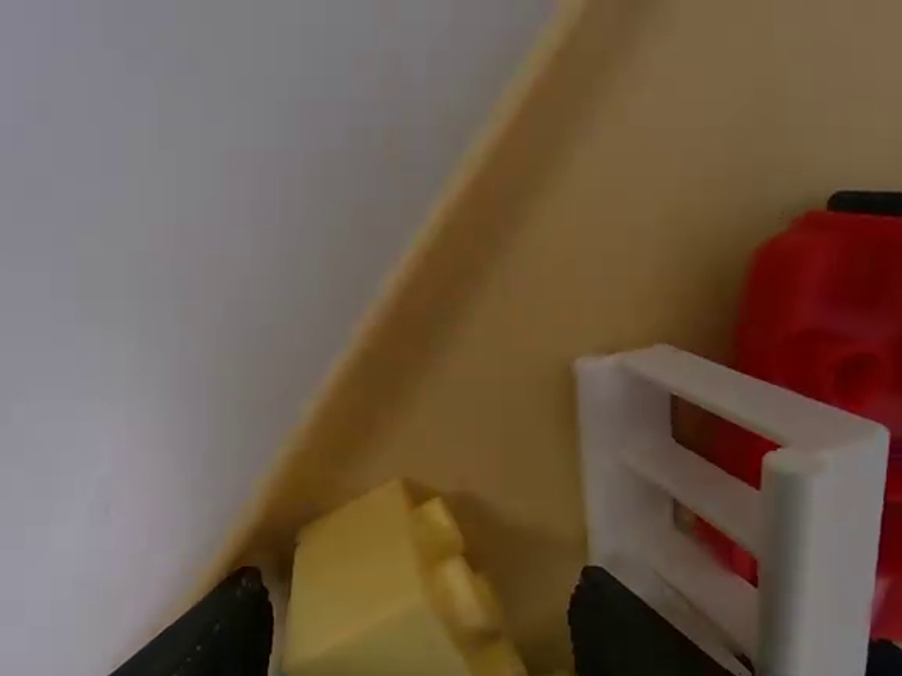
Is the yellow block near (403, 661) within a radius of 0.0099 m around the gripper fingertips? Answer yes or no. No
